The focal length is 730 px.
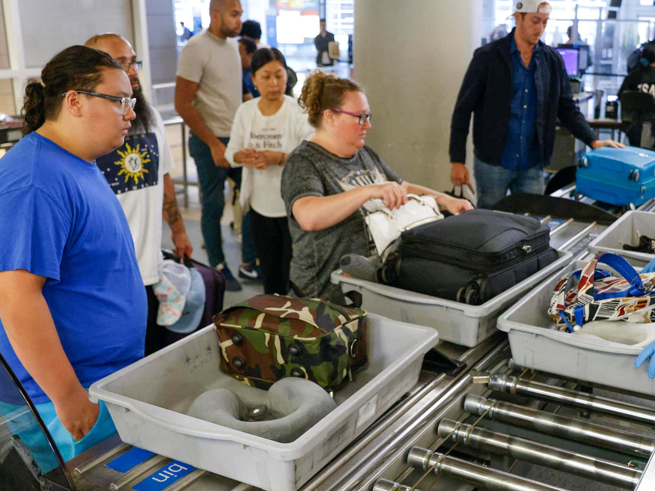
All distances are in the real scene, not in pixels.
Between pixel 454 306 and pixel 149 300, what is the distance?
127cm

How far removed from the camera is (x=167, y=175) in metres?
3.06

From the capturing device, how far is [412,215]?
2.17m

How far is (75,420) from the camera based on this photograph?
165 cm

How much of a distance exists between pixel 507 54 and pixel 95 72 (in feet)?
9.21

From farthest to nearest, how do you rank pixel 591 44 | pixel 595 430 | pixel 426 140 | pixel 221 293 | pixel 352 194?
1. pixel 591 44
2. pixel 426 140
3. pixel 221 293
4. pixel 352 194
5. pixel 595 430

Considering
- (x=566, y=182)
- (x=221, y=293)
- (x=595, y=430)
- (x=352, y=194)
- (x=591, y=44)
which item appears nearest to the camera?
(x=595, y=430)

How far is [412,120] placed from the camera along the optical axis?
5457mm

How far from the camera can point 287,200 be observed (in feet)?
7.83

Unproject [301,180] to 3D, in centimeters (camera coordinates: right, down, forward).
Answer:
(-8, -21, 234)

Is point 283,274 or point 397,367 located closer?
point 397,367

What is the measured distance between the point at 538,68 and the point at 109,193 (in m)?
2.84

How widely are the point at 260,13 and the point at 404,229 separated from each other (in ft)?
43.4

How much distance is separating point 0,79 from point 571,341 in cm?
614

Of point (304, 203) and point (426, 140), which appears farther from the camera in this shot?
point (426, 140)

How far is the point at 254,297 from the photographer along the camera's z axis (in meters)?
1.65

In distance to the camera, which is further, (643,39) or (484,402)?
(643,39)

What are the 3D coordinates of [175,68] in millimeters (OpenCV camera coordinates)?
(-2432, -2856, 12170)

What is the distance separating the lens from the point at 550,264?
6.86 feet

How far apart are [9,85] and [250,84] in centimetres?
211

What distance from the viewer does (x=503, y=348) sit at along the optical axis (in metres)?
1.86

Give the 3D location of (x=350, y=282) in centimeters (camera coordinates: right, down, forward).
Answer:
(6, 10, 201)

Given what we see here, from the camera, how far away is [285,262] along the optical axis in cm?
389
